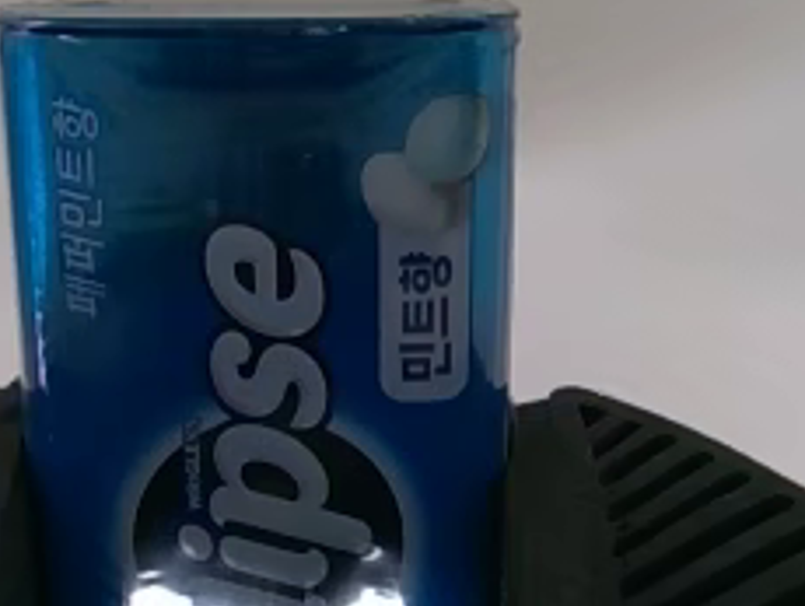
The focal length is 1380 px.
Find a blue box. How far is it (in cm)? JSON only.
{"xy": [260, 197], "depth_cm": 9.8}
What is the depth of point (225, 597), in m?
0.107
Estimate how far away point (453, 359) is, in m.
0.103
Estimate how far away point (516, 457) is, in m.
0.109
